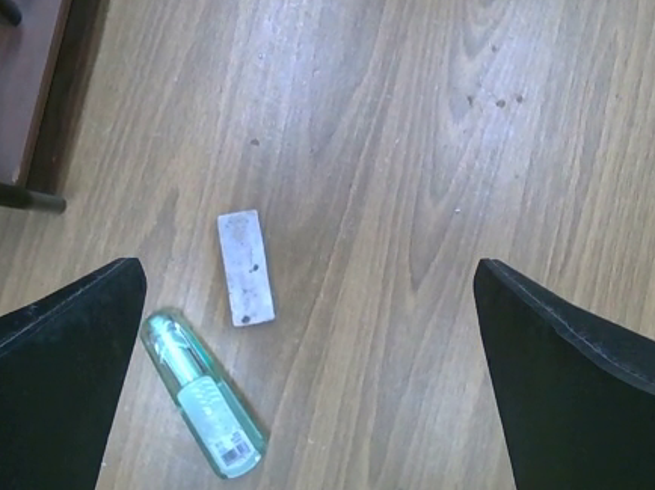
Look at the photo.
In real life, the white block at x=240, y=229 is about 54 mm long.
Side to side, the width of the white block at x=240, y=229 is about 20 mm.
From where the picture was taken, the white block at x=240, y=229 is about 287 mm away.
